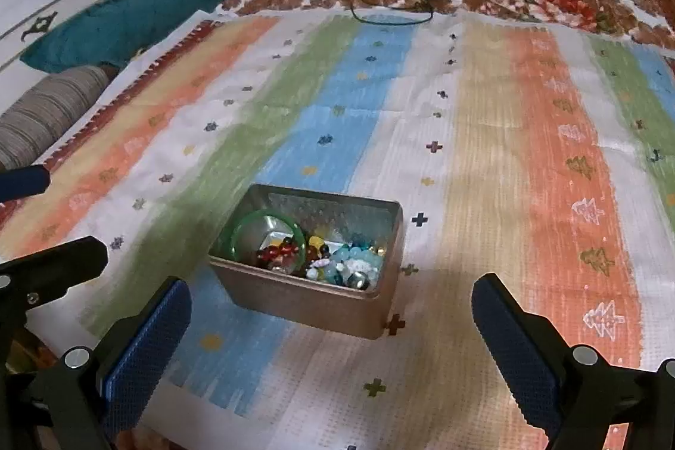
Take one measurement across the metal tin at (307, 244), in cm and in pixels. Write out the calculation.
Physical size ≈ 11.4 cm
Edges: (293, 320), (318, 192)
Size in the image = √((318 − 293)² + (320 − 192)²) = 130 px
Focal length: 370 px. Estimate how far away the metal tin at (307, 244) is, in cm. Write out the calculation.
Distance from the camera = focal length × physical size / size in the image = 370 × 11.4 / 130 = 32.4 cm
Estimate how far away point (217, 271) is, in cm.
28.4
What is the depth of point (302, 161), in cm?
45.7
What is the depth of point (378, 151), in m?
0.447
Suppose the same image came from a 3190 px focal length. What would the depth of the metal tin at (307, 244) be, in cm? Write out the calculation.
Distance from the camera = focal length × physical size / size in the image = 3190 × 11.4 / 130 = 279.7 cm
